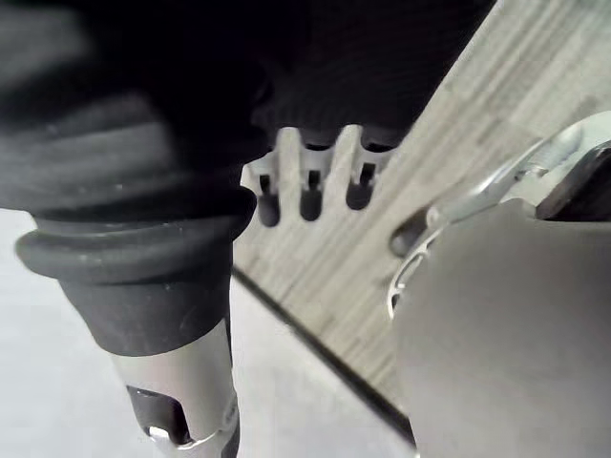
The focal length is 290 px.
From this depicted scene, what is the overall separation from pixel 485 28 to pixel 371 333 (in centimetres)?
59.7

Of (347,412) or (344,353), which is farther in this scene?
(344,353)

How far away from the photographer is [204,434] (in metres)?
0.095

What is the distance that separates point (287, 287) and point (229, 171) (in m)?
0.620

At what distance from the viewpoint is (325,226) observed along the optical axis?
63.1 centimetres

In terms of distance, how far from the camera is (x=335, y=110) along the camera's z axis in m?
0.092

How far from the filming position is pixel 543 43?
467 mm

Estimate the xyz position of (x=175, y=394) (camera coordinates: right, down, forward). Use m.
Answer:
(-0.033, 0.042, 0.078)

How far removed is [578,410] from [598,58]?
61.0cm

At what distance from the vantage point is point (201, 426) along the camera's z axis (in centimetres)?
9.2

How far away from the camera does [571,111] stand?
0.454 m

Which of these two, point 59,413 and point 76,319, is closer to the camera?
point 59,413

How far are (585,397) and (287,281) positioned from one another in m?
0.581

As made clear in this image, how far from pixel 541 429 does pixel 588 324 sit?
0.047 m

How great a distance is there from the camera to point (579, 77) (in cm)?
44.8

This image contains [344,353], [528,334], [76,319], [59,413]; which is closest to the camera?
[528,334]

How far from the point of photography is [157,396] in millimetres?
77

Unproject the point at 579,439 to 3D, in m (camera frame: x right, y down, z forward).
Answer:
(0.099, 0.070, 0.097)

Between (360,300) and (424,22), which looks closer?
(424,22)

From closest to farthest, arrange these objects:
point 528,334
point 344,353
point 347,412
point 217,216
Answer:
point 217,216
point 528,334
point 347,412
point 344,353

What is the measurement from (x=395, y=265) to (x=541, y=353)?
458 millimetres

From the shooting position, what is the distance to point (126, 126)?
1.82 inches

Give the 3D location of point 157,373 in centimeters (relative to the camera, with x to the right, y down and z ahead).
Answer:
(-3.5, 3.3, 7.2)
